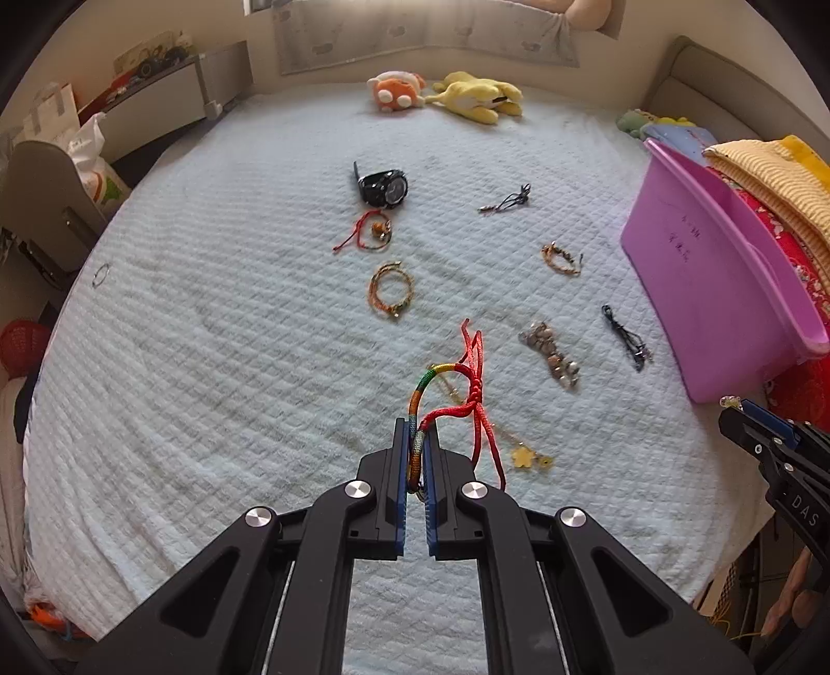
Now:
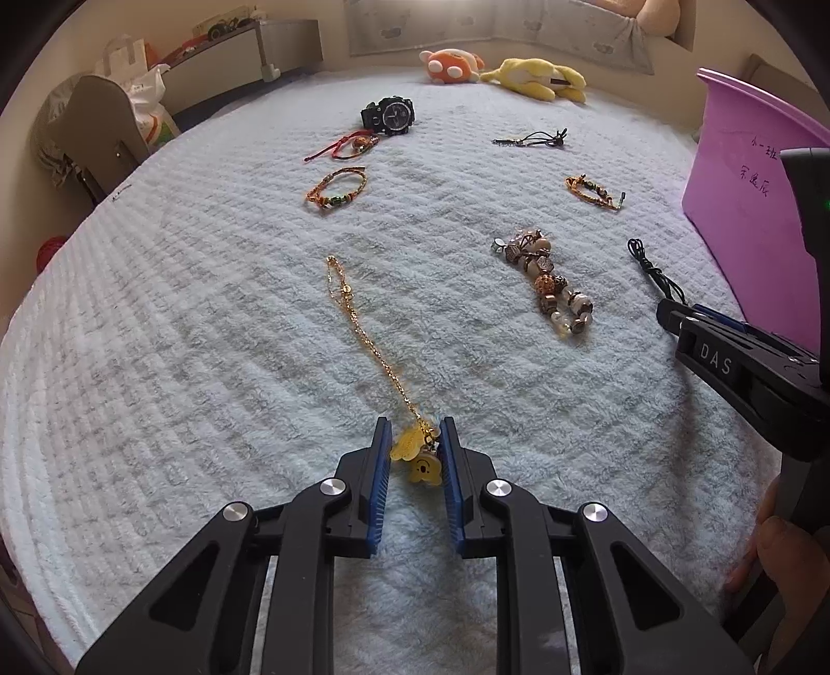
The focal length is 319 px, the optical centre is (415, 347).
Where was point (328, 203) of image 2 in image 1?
[395, 311]
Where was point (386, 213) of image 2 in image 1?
[447, 320]
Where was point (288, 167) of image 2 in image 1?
[321, 258]
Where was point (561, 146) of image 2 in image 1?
[526, 202]
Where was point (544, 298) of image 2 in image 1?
[555, 369]
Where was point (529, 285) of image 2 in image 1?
[544, 360]
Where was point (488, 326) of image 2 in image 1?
[534, 392]
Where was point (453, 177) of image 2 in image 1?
[474, 273]
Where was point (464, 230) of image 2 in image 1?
[499, 327]
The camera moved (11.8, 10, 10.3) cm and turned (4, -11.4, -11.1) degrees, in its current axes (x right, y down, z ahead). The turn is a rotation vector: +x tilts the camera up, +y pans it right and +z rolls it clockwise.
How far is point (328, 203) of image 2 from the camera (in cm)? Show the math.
Same point in image 1: (395, 311)
Lens distortion: too large to triangulate
Estimated depth ≈ 22.5 cm
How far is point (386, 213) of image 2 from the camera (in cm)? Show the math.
Same point in image 1: (447, 320)
Lens distortion: too large to triangulate
Estimated depth ≈ 21.0 cm
